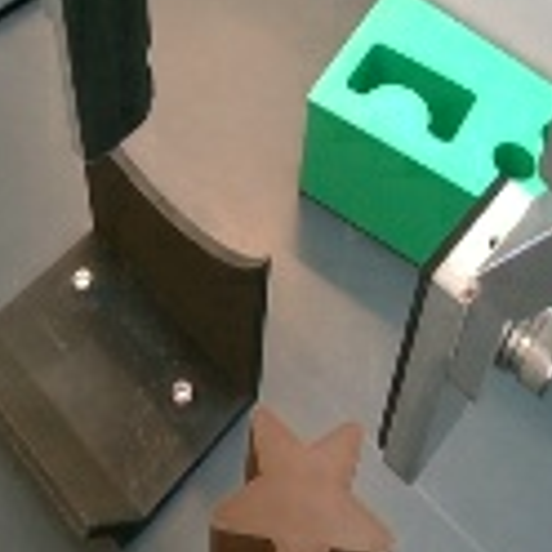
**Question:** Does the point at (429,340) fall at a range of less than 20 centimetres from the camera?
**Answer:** Yes

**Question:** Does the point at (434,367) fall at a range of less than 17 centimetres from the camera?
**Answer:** Yes

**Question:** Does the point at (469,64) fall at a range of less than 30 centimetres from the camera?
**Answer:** No

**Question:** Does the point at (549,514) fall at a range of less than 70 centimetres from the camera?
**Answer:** Yes

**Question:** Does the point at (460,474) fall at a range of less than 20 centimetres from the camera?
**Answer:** No

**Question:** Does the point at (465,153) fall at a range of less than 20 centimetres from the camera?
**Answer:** No

